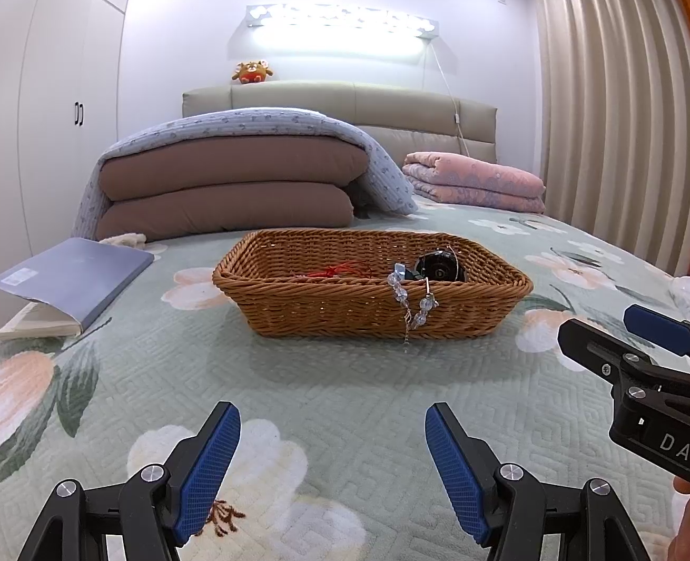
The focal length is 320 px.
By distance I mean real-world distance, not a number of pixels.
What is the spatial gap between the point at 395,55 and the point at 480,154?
84.4 centimetres

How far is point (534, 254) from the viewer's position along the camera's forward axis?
0.630m

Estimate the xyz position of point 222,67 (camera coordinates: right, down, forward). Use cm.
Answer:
(-72.2, -132.9, 157.5)

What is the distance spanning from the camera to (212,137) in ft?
2.086

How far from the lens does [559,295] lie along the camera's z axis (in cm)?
41.3

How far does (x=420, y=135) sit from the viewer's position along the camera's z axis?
175.5 centimetres

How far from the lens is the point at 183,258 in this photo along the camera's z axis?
516 mm

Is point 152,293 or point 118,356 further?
point 152,293

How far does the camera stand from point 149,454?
15.2 cm

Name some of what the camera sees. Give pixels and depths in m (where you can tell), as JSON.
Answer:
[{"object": "clear bead bracelet", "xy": [412, 298]}, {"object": "flowered bedspread", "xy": [342, 382], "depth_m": 0.231}, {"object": "red cord", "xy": [342, 271]}, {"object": "wicker basket", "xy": [374, 298], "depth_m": 0.254}, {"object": "grey book", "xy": [73, 277], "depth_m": 0.335}]

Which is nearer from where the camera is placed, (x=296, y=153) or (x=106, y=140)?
(x=296, y=153)

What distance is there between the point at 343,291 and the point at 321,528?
0.528 ft

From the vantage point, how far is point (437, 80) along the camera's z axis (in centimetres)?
180.5

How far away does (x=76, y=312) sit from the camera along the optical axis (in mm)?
281

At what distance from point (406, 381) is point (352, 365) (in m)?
0.045

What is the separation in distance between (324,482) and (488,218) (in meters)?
1.079

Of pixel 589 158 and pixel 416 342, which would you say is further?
pixel 589 158

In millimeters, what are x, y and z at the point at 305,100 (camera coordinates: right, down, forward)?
(-207, -994, 1586)
